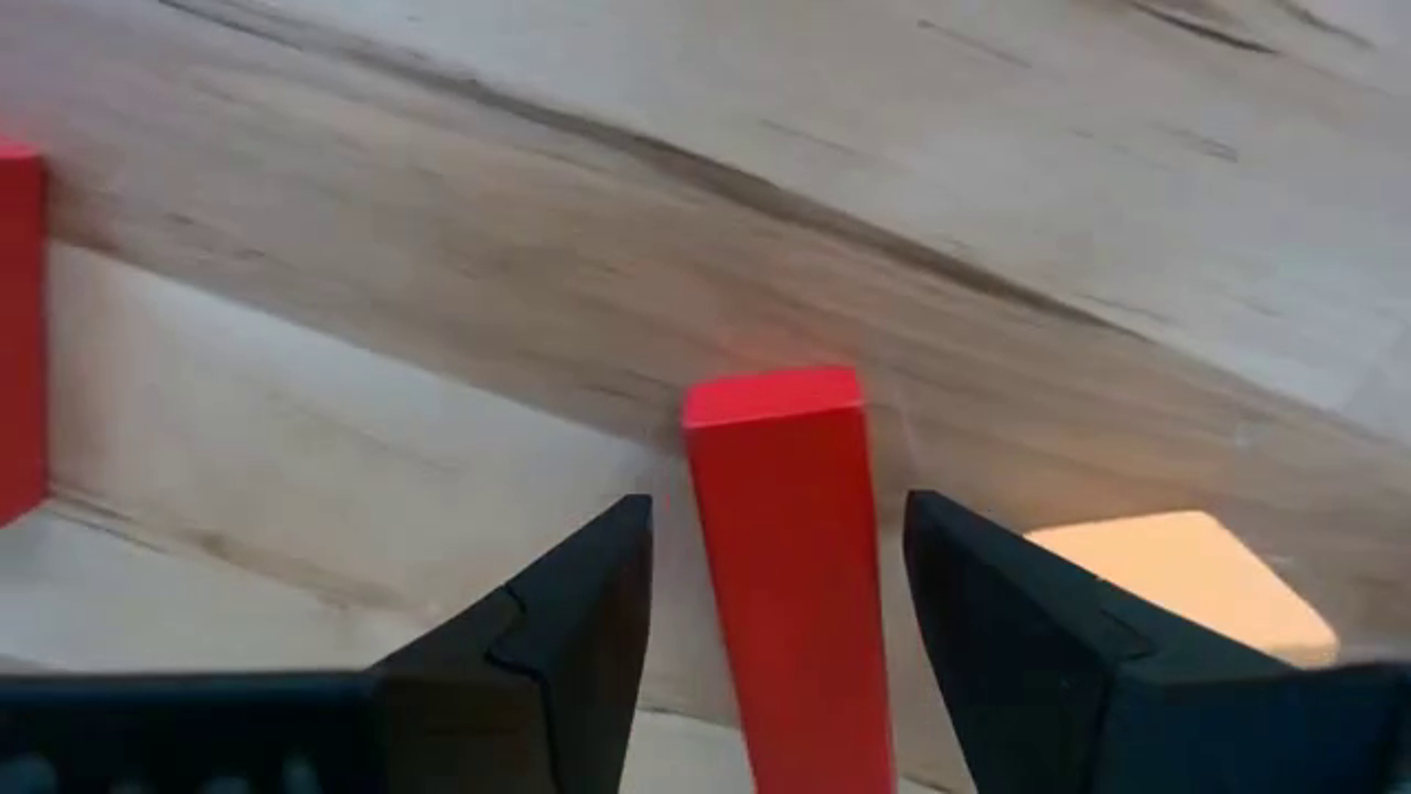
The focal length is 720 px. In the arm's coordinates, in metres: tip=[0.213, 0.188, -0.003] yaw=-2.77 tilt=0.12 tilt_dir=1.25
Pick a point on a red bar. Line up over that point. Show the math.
Red bar: pixel (783, 552)
Spot straight below the gripper: (785, 521)
Gap right in the picture ≈ 0.000 m
Gap up in the picture ≈ 0.001 m
Picture right, in the arm's axes = (cos(yaw), sin(yaw)) = (cos(-2.77), sin(-2.77)) = (-0.932, -0.363)
Picture up, in the arm's axes = (-sin(yaw), cos(yaw)) = (0.363, -0.932)
Move = gap right × picture right + gap up × picture up = 0.000 × (-0.932, -0.363) + 0.001 × (0.363, -0.932) = (0.000, -0.001) m
Goal = tip + move = (0.213, 0.188) + (0.000, -0.001) = (0.213, 0.187) m
Distance to move = √(0.000² + (-0.001)²) = 0.001 m
Lined up already (within 0.02 m)? 0.001 < 0.02, so yes
